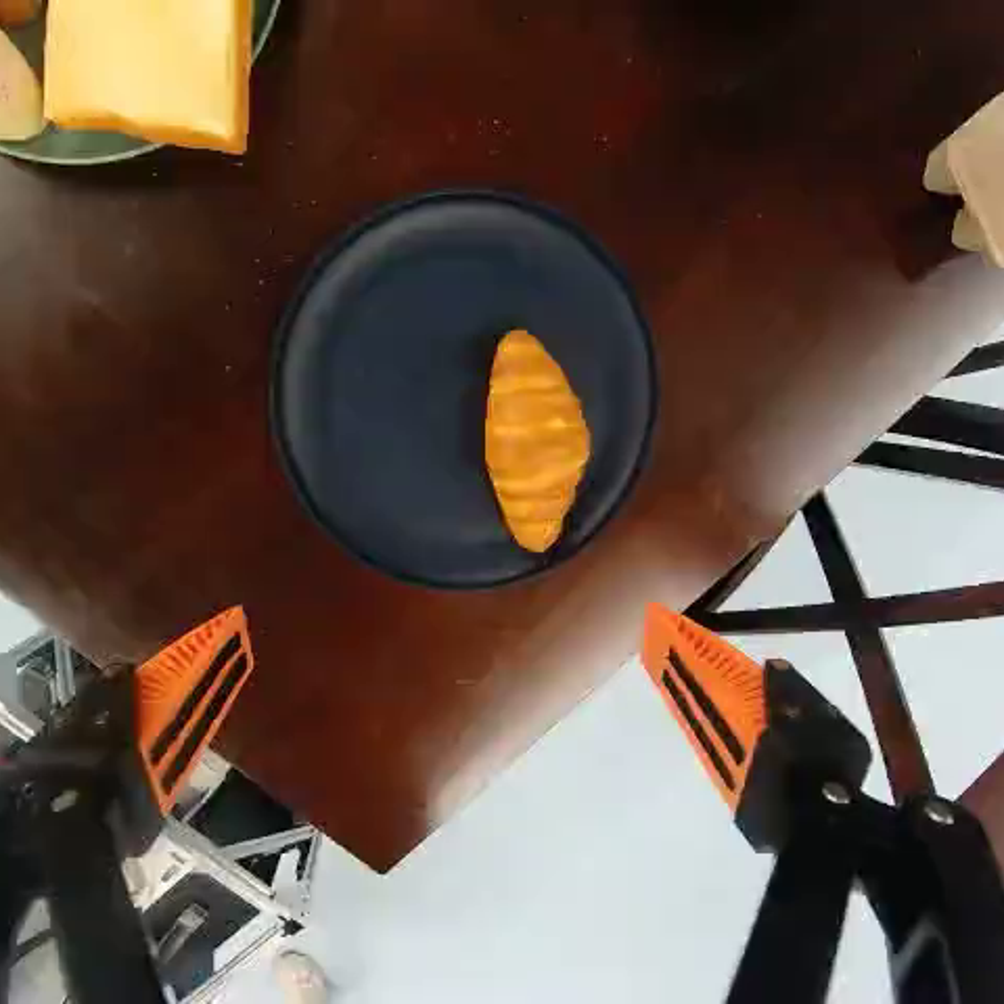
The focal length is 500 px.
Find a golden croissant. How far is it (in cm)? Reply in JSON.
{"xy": [538, 444], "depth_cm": 31.0}
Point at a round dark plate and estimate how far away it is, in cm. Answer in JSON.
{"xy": [373, 450], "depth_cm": 34.8}
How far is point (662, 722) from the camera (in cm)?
125.7
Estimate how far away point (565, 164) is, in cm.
31.8
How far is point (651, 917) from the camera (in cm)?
140.6
